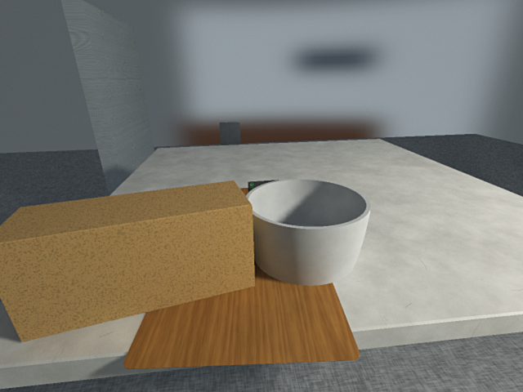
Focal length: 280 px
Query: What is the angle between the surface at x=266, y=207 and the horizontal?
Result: approximately 84 deg
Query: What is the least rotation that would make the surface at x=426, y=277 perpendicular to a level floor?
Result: approximately 90 deg
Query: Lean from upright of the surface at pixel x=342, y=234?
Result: approximately 2 deg
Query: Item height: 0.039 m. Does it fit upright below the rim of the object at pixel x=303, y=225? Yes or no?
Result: yes
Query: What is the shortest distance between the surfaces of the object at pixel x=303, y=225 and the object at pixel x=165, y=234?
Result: approximately 0.006 m
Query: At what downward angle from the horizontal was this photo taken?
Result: approximately 23 deg
